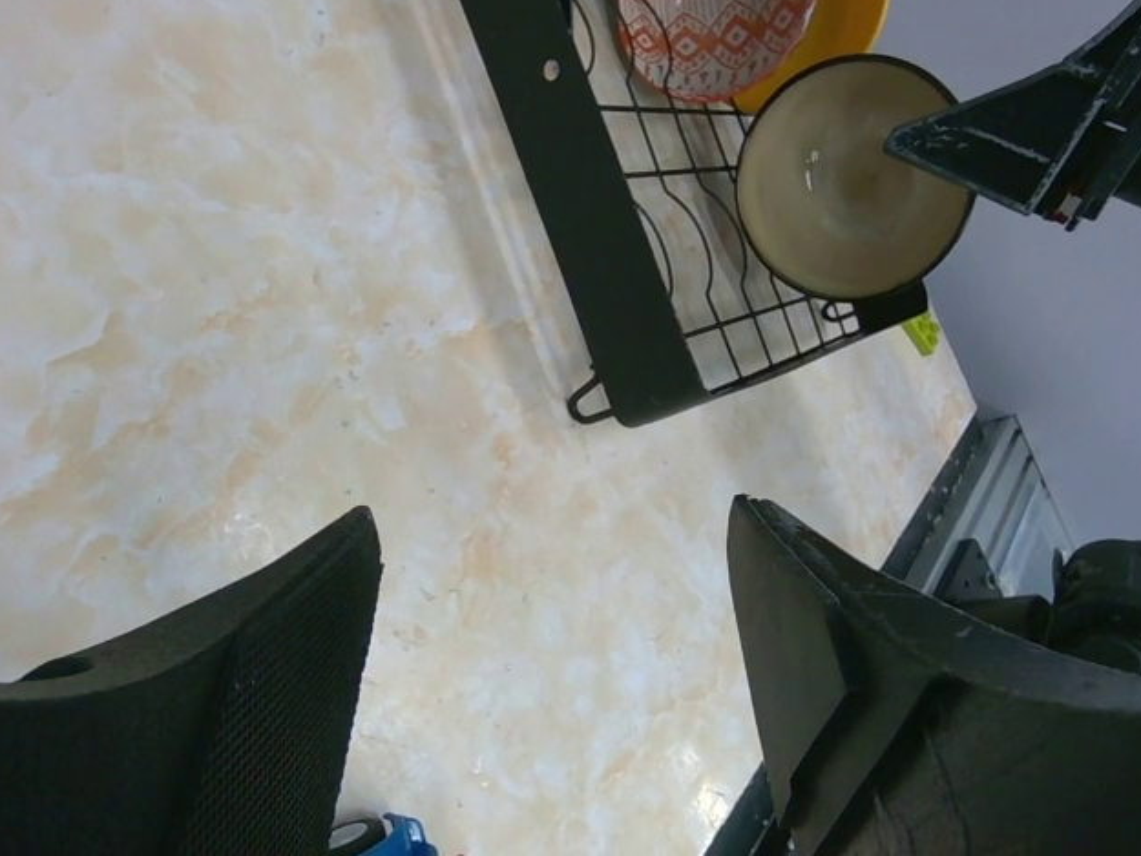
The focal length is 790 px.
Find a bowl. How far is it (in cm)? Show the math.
Pixel: (855, 218)
Opposite edges: (827, 60), (875, 296)
Size in the image = sqrt((875 - 827)**2 + (296 - 60)**2) = 241 px
Physical size ~ 13.0 cm
Depth = focal length * physical size / size in the image = 790 * 13.0 / 241 = 42.6 cm
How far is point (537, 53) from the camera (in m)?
0.33
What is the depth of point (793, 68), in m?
0.48
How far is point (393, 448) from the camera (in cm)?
30.5
